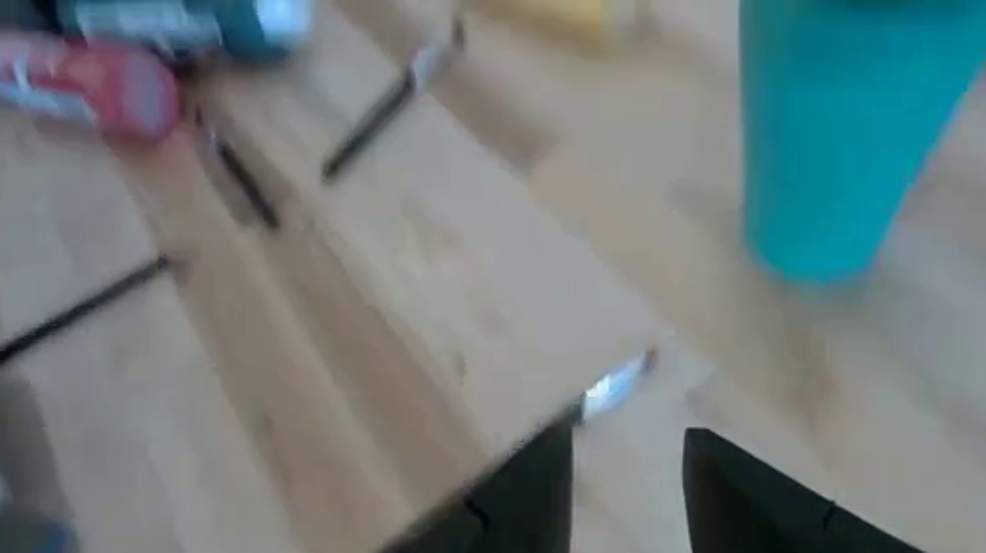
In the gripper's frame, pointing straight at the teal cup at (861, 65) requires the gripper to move up.
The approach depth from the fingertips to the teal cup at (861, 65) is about 0.084 m.
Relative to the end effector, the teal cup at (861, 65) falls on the right.
